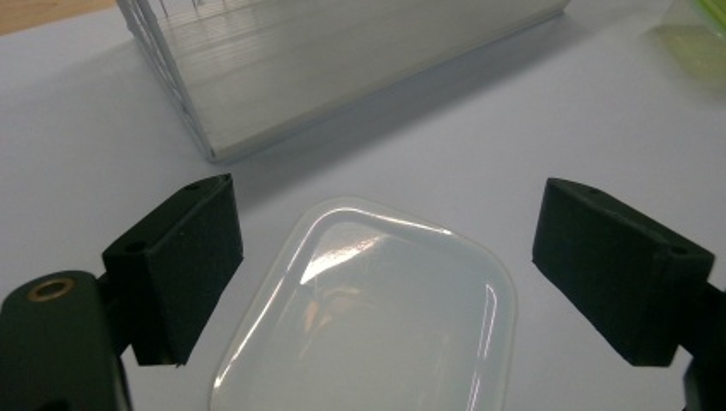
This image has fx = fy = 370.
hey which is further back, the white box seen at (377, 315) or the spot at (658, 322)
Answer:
The white box seen at (377, 315)
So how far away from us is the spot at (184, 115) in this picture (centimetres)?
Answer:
27.0 cm
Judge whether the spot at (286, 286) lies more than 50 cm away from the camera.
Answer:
No
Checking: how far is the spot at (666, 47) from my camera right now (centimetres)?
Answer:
39.0 cm
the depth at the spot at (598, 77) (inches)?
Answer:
14.0 in
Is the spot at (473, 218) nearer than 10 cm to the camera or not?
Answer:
No
